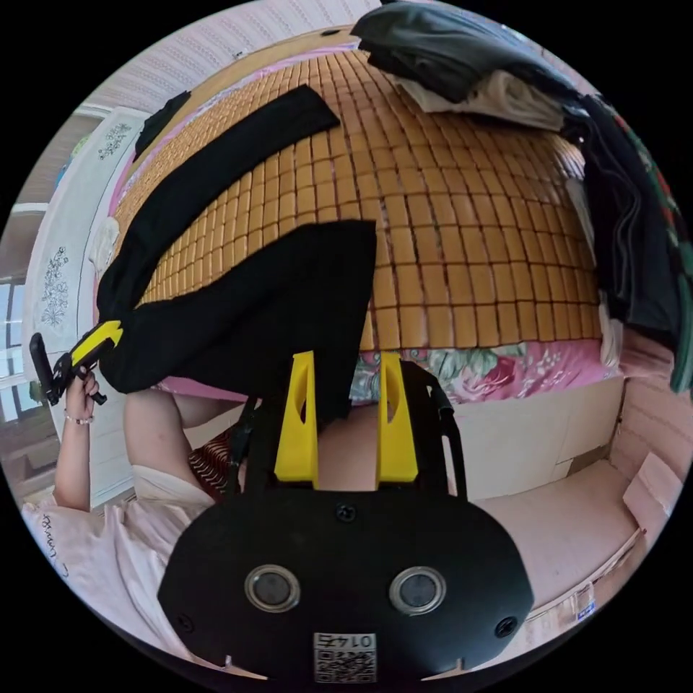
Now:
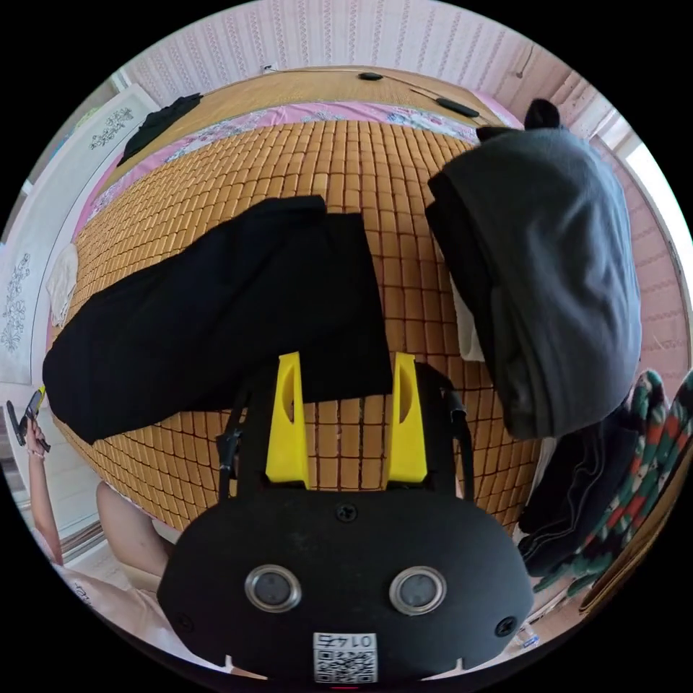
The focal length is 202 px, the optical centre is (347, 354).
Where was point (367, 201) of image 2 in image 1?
[337, 79]
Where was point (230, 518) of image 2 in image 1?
on the gripper
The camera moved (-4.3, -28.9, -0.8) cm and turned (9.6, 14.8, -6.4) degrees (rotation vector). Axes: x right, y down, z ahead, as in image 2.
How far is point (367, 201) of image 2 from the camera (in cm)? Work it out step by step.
Match in image 1: (337, 79)
Lens distortion: too large to triangulate
Depth ≈ 25.4 cm
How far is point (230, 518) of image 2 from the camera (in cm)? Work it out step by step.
Match in image 1: it moves with the camera, so can't triangulate
Depth ≈ 4.0 cm
